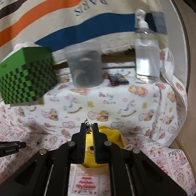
The estimated depth of the green checkered box at (26, 77) from the camera is 15.4 cm.
The distance separating the point at (68, 129) and the translucent tub at (85, 68) is roughly 17.8 cm.
Checking the point at (61, 54) against the spray bottle at (147, 49), the farther from the camera turns out to be the point at (61, 54).
The translucent tub at (85, 68) appears at a camera distance of 19.5 cm.
The direct distance between the spray bottle at (147, 49) and the point at (47, 142) works out to 39.0 cm.
The z-distance from the camera to the point at (92, 32) is 21.2 cm.
Straight-line distance, the point at (61, 54) to the green checkered box at (26, 77): 13.9 cm.
